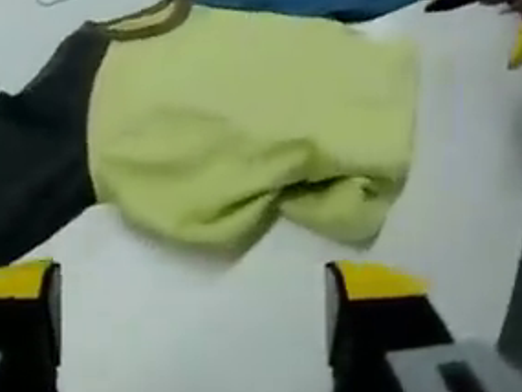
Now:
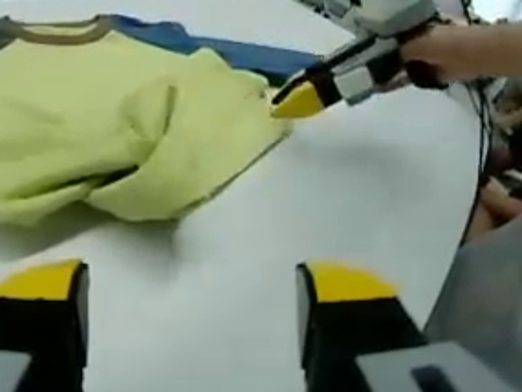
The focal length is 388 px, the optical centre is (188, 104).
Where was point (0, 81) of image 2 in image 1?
[129, 92]
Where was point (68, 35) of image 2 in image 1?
[156, 23]
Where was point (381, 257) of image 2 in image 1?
[488, 164]
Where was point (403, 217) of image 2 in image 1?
[492, 124]
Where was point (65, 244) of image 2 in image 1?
[273, 230]
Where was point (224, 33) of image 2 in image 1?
out of view
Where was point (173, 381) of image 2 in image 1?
hidden
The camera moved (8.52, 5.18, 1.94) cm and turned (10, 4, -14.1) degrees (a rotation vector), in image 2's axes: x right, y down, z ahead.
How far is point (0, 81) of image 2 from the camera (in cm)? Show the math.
In image 1: (129, 92)
Lens distortion: too large to triangulate
Depth ≈ 30.7 cm
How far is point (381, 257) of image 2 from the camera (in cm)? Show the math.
In image 1: (488, 164)
Lens distortion: too large to triangulate
Depth ≈ 26.4 cm
